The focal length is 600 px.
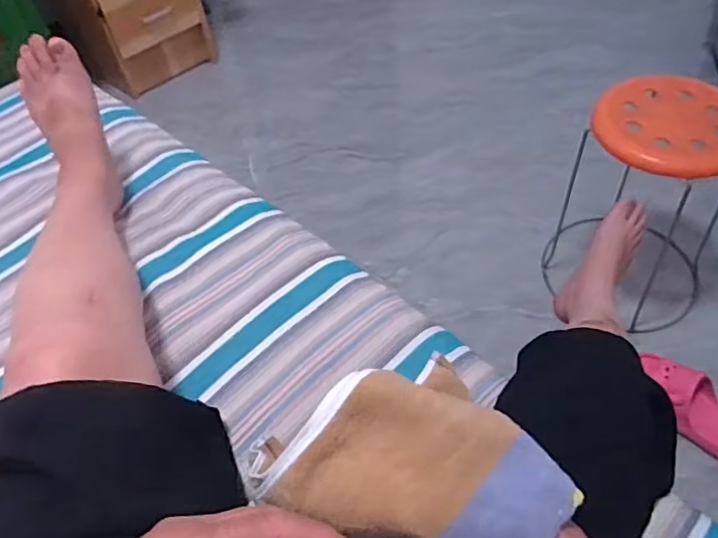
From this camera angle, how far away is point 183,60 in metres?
2.119

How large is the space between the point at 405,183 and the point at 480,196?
8.48 inches

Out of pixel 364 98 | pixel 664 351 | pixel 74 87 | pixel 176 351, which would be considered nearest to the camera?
pixel 176 351

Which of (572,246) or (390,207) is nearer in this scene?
(572,246)

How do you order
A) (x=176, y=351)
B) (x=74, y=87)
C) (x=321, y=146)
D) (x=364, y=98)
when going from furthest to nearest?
(x=364, y=98)
(x=321, y=146)
(x=74, y=87)
(x=176, y=351)

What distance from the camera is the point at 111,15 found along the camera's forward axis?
72.58 inches

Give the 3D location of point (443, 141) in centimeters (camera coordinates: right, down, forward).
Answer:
(26.1, -38.8, 181.5)

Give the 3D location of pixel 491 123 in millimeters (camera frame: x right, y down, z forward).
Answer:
(435, -473, 1927)

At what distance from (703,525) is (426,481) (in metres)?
0.330

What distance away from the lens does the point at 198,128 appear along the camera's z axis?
72.81 inches

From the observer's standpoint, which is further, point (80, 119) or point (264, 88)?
point (264, 88)

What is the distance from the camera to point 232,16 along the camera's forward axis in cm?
260.7

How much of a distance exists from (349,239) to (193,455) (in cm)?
104.9

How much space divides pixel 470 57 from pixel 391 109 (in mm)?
651

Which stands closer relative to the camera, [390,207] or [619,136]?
[619,136]

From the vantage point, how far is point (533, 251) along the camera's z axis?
56.84 inches

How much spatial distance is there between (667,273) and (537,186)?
1.348ft

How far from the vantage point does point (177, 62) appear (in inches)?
82.82

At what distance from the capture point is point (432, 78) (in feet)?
7.583

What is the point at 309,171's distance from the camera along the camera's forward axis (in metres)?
1.699

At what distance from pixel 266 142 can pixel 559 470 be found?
1550 millimetres

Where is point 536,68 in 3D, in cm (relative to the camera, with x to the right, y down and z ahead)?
(68.5, -76.8, 227.4)

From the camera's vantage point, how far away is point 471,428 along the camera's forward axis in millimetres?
400
